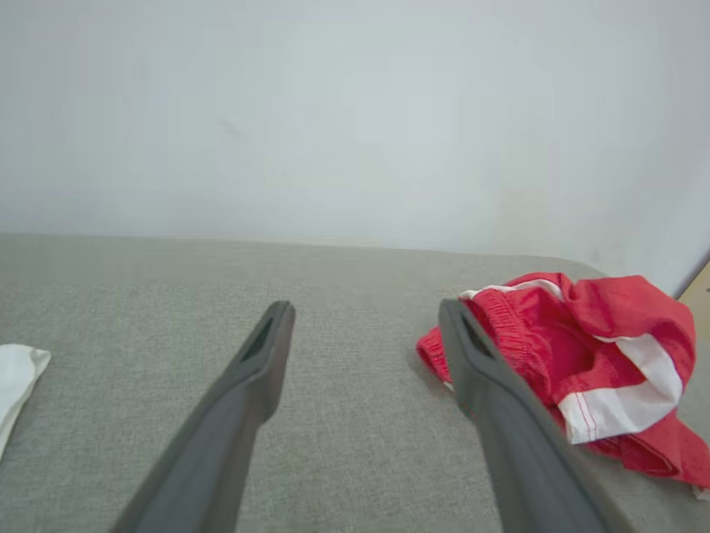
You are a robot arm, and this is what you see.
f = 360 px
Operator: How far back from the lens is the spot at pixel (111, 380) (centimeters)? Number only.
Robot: 19.7
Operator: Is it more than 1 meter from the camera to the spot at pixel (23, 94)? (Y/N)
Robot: N
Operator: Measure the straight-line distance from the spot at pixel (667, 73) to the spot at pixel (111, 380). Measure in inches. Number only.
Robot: 40.0
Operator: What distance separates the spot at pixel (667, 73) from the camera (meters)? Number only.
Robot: 0.701
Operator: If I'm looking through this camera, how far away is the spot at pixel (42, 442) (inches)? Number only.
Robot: 6.3
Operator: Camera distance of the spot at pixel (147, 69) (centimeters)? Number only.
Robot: 43.5
